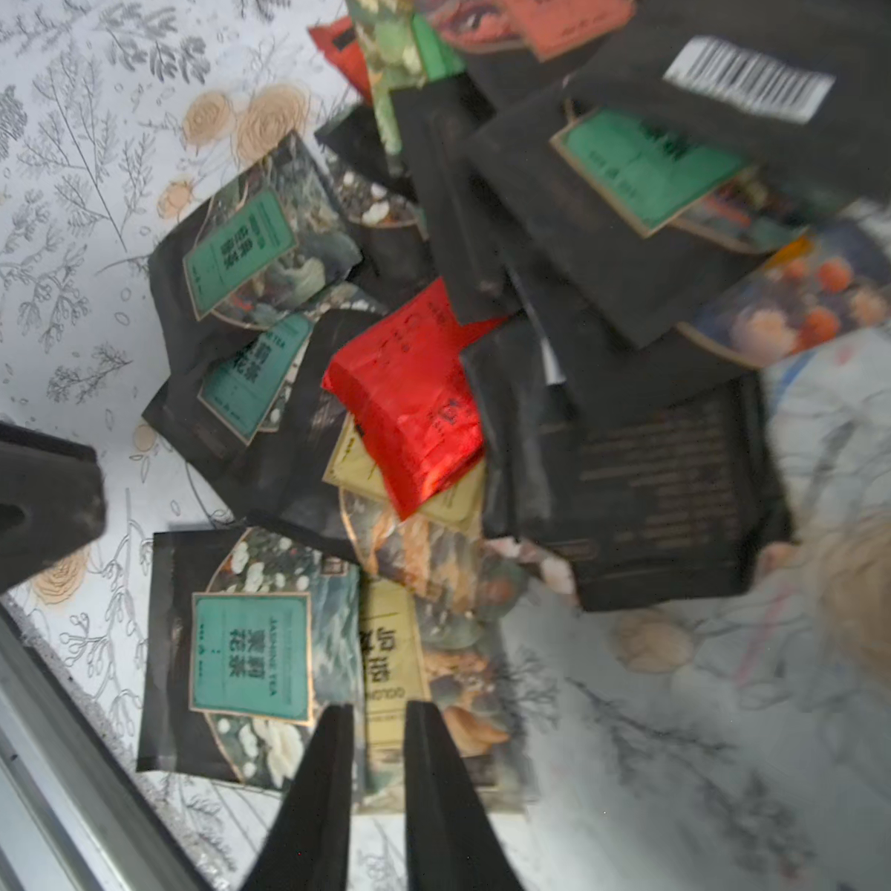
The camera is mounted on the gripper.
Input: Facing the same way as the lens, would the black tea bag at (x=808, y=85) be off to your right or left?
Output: right
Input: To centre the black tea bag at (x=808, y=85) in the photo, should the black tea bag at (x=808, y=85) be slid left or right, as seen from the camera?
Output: left
